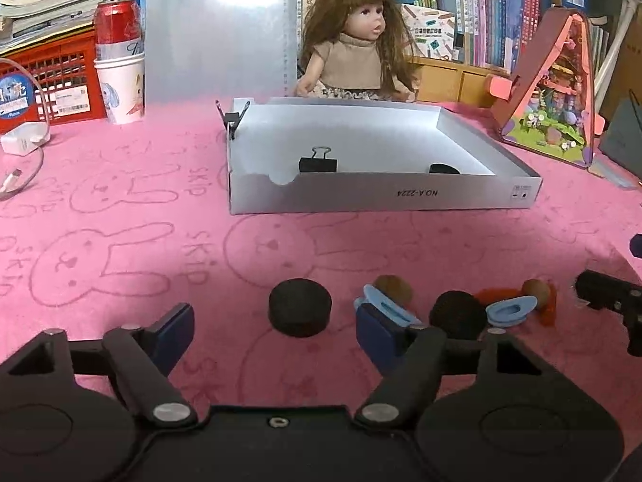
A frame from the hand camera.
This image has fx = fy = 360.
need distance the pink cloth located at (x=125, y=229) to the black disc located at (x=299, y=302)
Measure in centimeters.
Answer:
About 14.8 cm
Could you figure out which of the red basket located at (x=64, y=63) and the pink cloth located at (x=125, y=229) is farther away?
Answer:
The red basket
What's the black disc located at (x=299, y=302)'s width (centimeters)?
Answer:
About 3.2 cm
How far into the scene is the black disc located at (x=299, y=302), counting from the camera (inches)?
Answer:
About 7.3 in
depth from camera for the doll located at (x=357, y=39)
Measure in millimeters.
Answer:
About 466 mm
